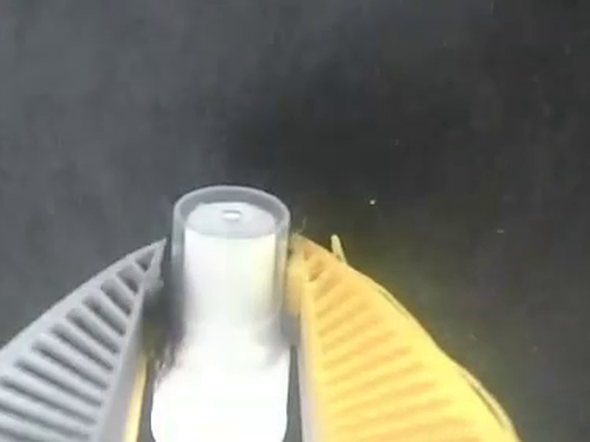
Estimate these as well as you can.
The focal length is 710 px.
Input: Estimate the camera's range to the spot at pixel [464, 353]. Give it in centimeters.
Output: ~16.5 centimeters
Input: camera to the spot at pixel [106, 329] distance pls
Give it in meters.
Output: ~0.106 meters
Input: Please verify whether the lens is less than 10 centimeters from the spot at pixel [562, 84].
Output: Nope
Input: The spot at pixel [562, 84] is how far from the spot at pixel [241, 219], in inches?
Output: ~2.6 inches
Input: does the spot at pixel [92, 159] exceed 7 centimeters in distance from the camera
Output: Yep
